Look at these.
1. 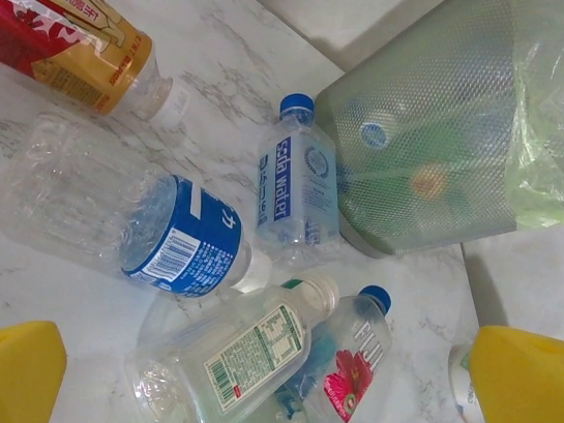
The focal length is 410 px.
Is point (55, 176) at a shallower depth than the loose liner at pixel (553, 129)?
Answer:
yes
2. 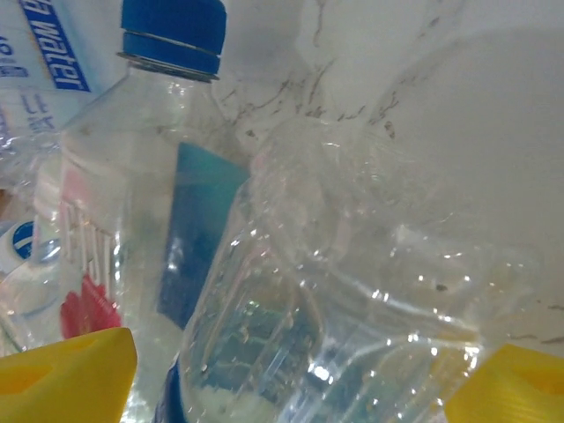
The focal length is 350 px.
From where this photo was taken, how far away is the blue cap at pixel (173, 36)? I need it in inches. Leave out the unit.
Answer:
3.7
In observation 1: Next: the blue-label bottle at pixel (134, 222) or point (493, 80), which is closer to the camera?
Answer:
blue-label bottle at pixel (134, 222)
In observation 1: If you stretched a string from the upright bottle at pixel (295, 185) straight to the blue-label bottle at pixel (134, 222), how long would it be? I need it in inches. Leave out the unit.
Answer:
5.1
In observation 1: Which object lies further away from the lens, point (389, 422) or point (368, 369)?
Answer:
point (389, 422)
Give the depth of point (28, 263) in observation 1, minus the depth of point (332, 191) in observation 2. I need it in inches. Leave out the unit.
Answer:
3.7
